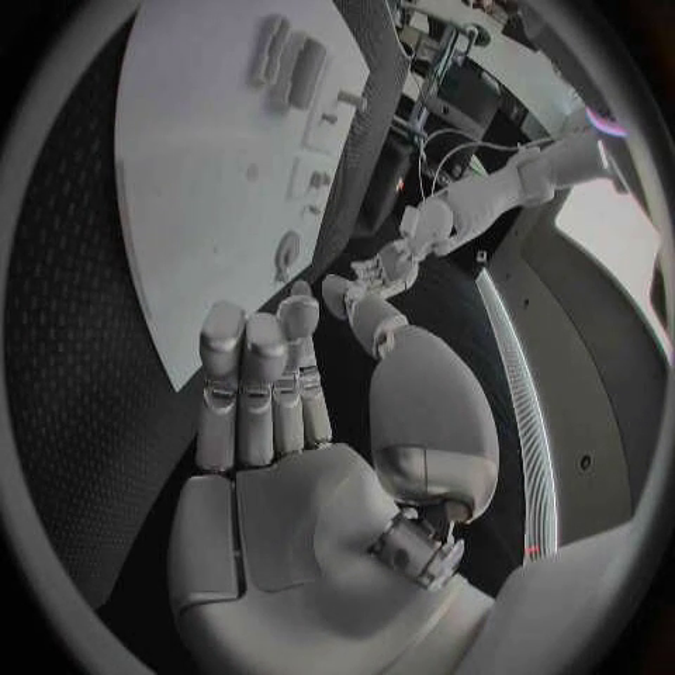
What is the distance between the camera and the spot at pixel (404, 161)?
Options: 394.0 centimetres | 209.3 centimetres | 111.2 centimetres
111.2 centimetres
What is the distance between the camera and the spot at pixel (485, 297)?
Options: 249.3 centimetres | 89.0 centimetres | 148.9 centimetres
249.3 centimetres
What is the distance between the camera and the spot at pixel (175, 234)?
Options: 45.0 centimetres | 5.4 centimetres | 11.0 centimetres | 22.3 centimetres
11.0 centimetres
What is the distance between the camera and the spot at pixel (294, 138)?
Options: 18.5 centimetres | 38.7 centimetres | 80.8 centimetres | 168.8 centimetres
18.5 centimetres
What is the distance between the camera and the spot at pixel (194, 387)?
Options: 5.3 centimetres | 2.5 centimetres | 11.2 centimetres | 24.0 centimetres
24.0 centimetres
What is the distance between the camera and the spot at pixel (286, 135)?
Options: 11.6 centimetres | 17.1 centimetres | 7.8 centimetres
17.1 centimetres
